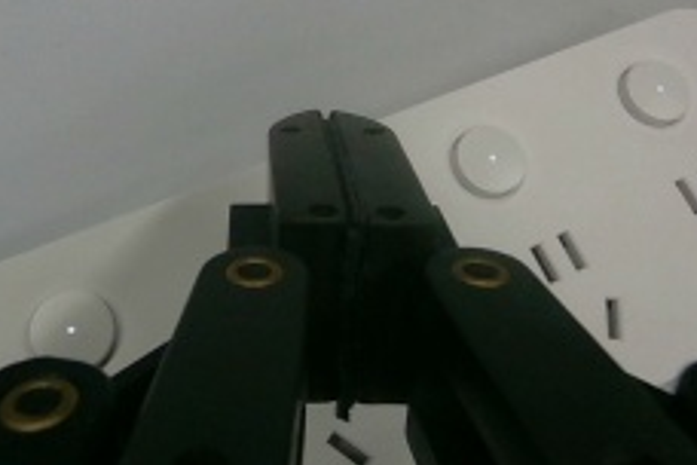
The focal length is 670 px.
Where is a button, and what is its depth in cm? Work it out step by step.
Position in the image: (74, 325)
Endpoints: (30, 316), (117, 333)
Span in pixels = sqrt((117 - 30)^2 + (333 - 316)^2) = 89 px
Actual span: about 1.5 cm
Distance = focal length * actual span / span in pixels = 670 * 1.5 / 89 = 11.3 cm
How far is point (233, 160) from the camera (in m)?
0.161
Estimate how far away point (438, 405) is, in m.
0.075
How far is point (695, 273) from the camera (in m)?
0.128
